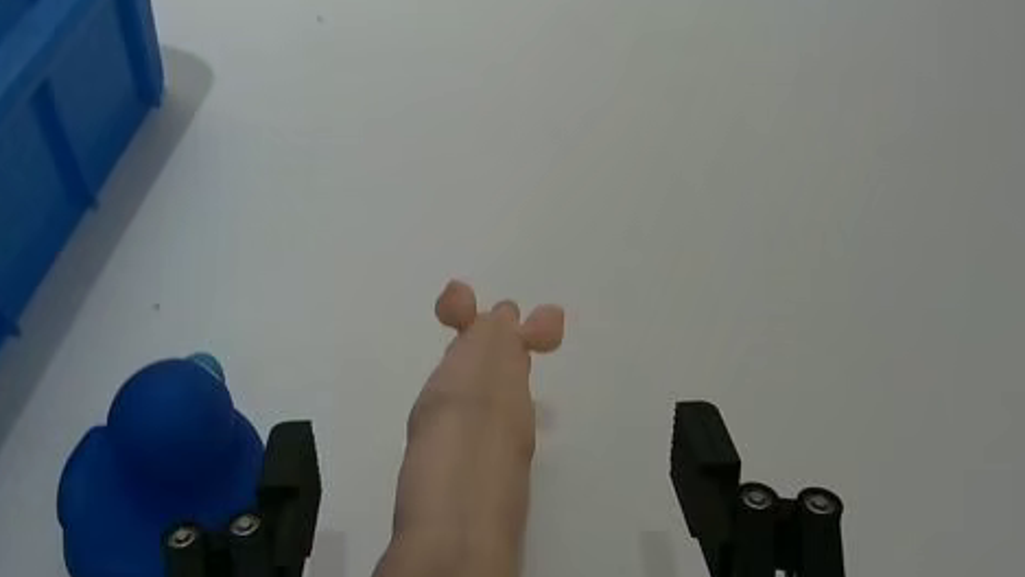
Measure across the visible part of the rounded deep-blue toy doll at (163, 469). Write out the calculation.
Physical size: about 4.9 cm
Edge pixels: (69, 571), (230, 399)
Size in pixels = sqrt((230 - 69)^2 + (571 - 399)^2) = 236 px
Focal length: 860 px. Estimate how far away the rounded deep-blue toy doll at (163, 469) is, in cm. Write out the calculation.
Depth = focal length * physical size / size in pixels = 860 * 4.9 / 236 = 17.9 cm
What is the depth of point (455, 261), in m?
0.273
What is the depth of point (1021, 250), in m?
0.304
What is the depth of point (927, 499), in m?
0.238
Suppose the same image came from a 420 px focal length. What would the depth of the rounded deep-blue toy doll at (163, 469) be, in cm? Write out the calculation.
Depth = focal length * physical size / size in pixels = 420 * 4.9 / 236 = 8.7 cm
